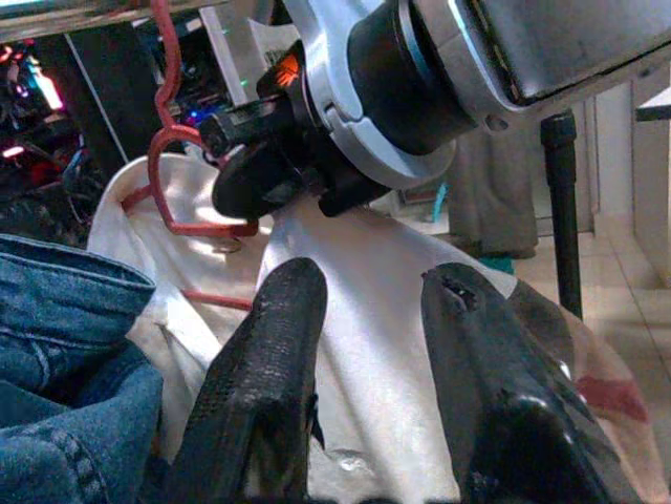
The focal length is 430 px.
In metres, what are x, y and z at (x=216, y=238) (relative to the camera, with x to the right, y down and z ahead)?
(-0.076, -0.006, 0.266)

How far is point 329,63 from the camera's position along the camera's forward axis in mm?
137

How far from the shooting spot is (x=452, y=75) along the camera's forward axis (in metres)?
0.12

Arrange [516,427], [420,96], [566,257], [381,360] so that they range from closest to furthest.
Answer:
[516,427] < [420,96] < [381,360] < [566,257]

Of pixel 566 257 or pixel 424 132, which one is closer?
pixel 424 132

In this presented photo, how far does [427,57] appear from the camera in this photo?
0.13 metres

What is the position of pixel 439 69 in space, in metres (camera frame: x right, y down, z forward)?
(0.030, -0.053, 0.127)

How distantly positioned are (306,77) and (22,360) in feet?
0.59

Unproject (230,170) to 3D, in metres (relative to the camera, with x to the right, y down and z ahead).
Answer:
(-0.045, -0.033, 0.178)

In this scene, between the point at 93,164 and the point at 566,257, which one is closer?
the point at 566,257

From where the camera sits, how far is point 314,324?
7.7 cm

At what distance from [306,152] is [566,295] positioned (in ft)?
1.56

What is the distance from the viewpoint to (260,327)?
69 millimetres

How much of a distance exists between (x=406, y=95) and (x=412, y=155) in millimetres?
25

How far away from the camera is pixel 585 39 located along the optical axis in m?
0.11

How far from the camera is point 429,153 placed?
0.16 metres

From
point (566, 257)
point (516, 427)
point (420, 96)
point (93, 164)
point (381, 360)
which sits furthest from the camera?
point (93, 164)

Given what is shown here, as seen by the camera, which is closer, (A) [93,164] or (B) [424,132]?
(B) [424,132]

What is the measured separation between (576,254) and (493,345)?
50.1cm

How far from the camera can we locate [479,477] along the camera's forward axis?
63mm

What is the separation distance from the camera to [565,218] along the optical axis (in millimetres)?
480

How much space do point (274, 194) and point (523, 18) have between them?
0.11 metres

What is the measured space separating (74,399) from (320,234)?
152 millimetres
